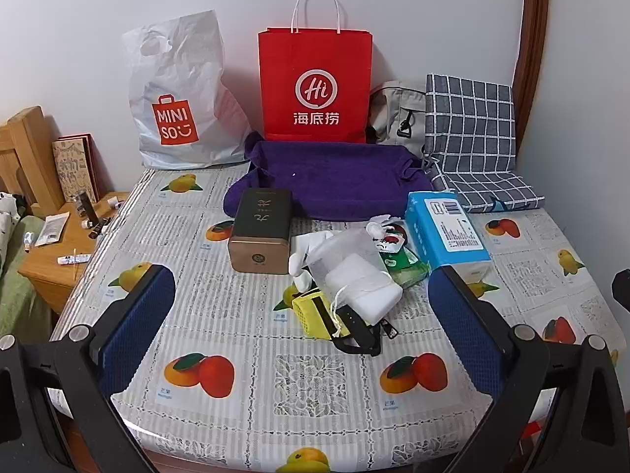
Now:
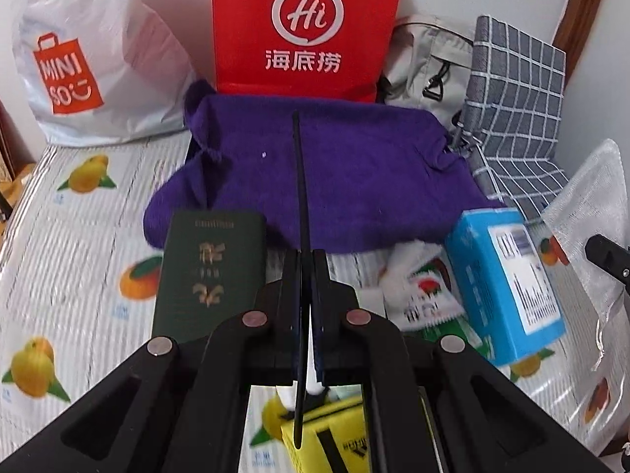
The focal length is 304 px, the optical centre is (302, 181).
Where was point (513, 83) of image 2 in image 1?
[458, 116]
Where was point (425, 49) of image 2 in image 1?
[395, 104]
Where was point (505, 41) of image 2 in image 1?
[447, 88]
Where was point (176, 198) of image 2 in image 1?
[244, 188]
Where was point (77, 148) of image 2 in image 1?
[171, 170]
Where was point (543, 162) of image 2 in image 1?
[503, 173]
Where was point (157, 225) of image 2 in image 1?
[232, 200]
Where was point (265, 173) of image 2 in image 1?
[294, 183]
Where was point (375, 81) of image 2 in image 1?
[363, 129]
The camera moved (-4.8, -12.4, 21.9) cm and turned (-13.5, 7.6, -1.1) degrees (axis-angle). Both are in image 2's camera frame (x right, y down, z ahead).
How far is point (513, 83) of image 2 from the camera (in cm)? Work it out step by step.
Match in image 1: (458, 116)
Lens distortion: too large to triangulate
Depth by eye ≈ 34.7 cm
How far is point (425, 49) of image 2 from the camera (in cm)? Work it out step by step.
Match in image 1: (395, 104)
Lens distortion: too large to triangulate
Depth by eye ≈ 38.3 cm
